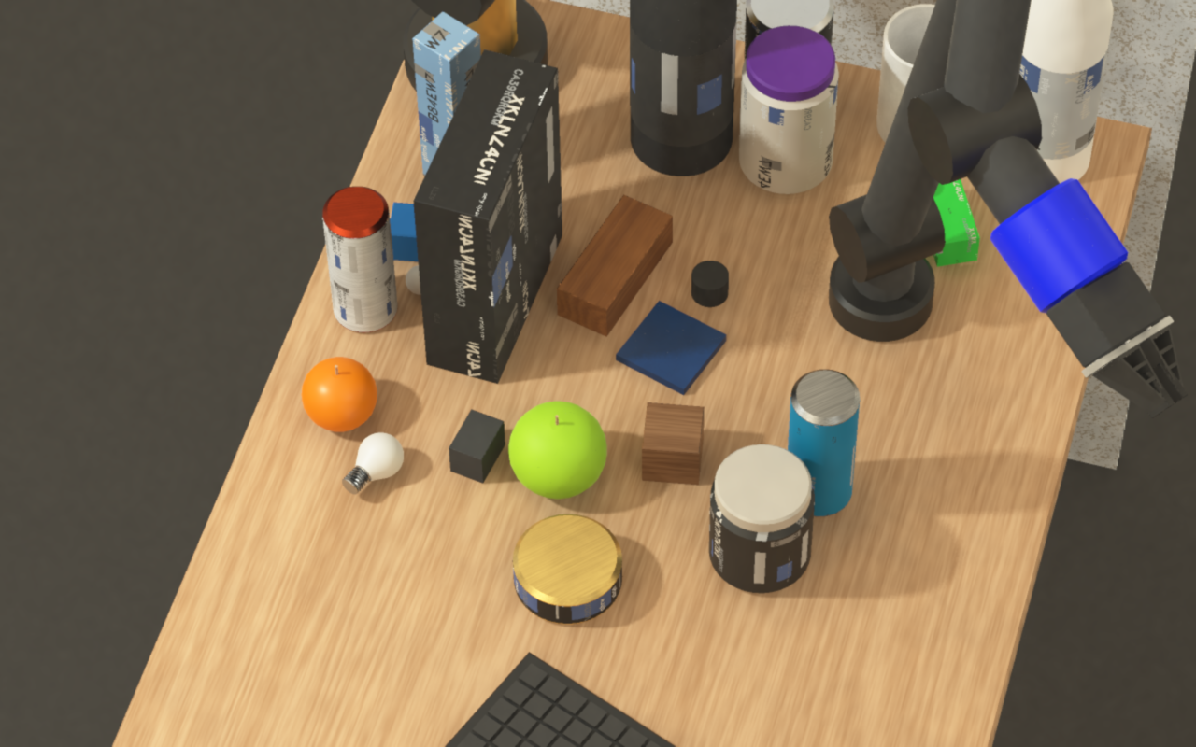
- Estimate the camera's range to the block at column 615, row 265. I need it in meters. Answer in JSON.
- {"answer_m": 2.98}
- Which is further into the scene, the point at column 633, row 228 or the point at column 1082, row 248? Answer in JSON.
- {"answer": "point at column 633, row 228"}
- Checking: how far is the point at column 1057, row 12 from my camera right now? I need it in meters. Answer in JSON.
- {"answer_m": 2.91}
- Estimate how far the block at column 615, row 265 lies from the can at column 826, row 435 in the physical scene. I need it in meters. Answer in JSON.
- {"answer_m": 0.29}
